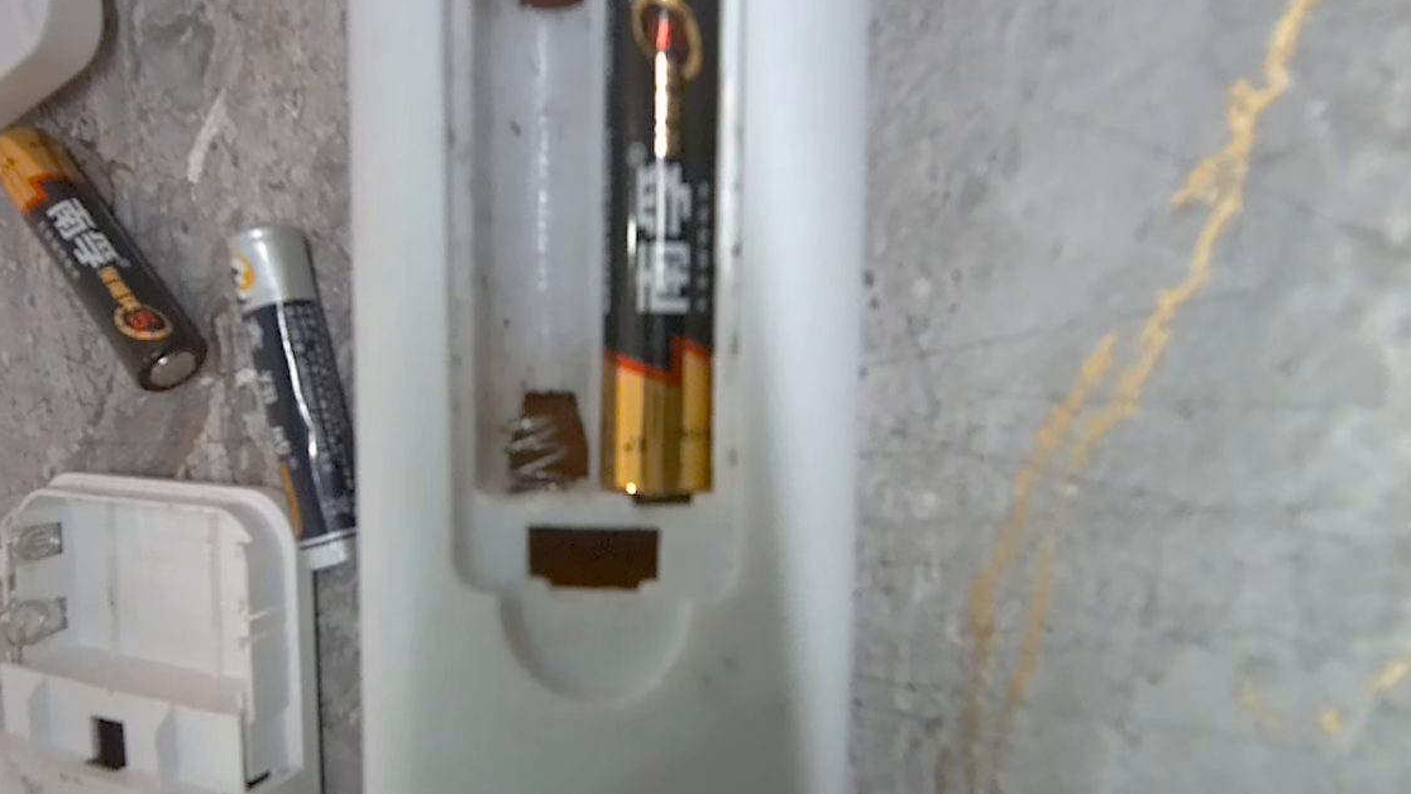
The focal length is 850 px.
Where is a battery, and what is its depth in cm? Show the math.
Pixel: (139, 319)
Edges: (8, 131), (185, 381)
Span in the image = √((185 − 8)² + (381 − 131)²) = 306 px
Actual span ≈ 4.4 cm
Distance from the camera = focal length × actual span ÷ span in the image = 850 × 4.4 ÷ 306 = 12.2 cm
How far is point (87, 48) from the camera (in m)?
0.12
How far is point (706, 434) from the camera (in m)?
0.08
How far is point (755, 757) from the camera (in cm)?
7.7
